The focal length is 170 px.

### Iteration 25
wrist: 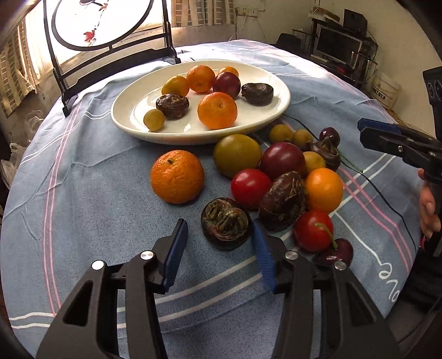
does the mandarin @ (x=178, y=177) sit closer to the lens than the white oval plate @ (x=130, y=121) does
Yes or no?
yes

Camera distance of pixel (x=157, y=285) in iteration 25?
6.1 cm


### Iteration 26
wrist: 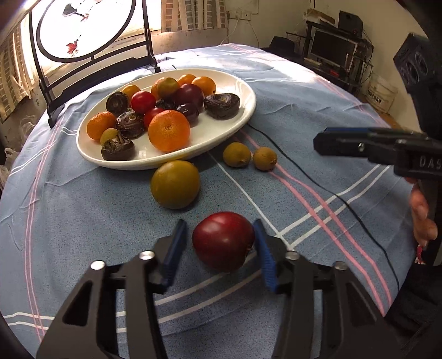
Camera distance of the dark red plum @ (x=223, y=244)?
9.3 cm

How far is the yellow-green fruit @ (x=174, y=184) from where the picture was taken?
12.1 cm

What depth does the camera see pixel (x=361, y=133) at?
8.6 cm

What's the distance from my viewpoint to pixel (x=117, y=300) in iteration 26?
8.8 cm

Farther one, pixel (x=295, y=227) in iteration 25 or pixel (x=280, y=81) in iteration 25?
pixel (x=280, y=81) in iteration 25

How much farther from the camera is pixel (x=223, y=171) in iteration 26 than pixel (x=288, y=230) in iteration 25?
4.2 cm

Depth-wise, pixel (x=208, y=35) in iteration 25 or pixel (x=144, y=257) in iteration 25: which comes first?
pixel (x=144, y=257) in iteration 25

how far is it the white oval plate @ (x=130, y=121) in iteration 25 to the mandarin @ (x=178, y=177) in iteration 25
13.7 cm

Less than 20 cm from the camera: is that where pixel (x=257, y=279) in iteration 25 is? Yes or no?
yes

